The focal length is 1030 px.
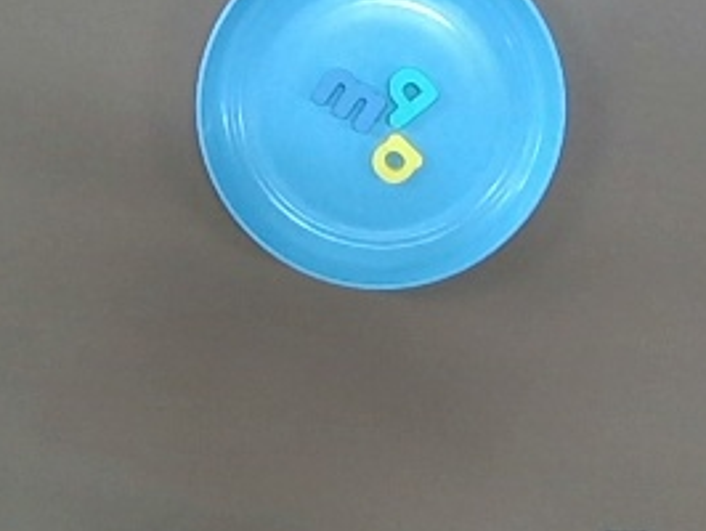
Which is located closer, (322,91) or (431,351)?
(322,91)

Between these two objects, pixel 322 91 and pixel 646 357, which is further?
pixel 646 357

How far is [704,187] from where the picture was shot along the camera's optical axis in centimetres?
57.9

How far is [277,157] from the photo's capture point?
56.8 cm

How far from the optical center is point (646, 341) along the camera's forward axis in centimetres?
60.7

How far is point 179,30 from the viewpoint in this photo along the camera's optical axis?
0.560 m

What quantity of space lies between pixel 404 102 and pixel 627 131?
127 mm

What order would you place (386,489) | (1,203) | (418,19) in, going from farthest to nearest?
(386,489) > (1,203) > (418,19)

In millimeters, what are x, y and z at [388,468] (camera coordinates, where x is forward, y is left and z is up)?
(635, -22, -121)

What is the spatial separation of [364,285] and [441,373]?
3.19 inches

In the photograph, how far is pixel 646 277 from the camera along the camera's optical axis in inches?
23.43

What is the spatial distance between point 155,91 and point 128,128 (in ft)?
0.087

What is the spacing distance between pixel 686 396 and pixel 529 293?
115 millimetres

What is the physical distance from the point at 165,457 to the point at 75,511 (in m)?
0.068

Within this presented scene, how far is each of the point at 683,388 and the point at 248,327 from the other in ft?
0.852

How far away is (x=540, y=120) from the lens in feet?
1.807

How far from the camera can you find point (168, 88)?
57.0 cm

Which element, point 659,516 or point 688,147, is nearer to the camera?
point 688,147

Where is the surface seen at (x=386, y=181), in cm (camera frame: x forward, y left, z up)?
(57.2, -1.9, 4.7)

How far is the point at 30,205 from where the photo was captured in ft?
1.941

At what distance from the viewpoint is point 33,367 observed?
24.45 inches

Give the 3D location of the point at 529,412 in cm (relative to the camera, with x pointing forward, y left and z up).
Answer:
(62.2, -10.5, -8.7)

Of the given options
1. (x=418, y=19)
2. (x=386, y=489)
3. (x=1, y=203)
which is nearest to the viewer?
(x=418, y=19)
